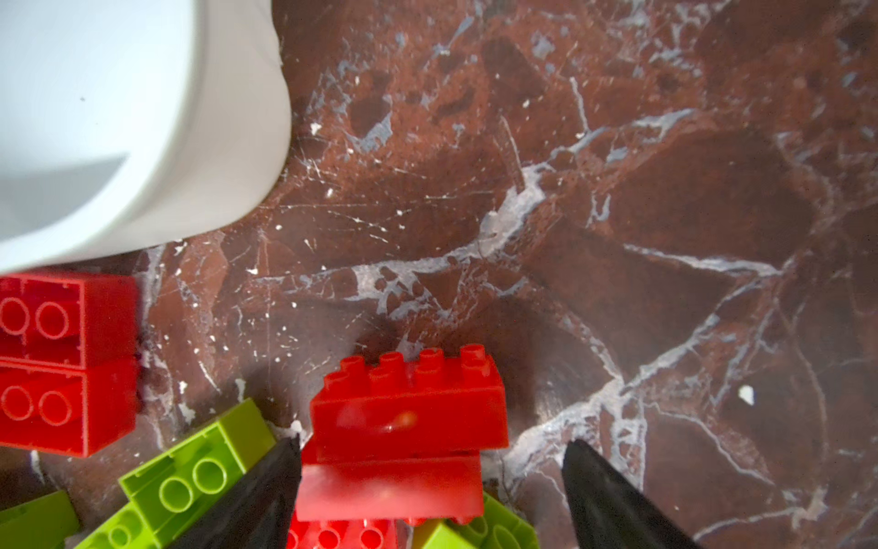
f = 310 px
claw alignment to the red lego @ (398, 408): left 8 millimeters, then up 8 millimeters
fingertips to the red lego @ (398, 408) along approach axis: 9 millimeters
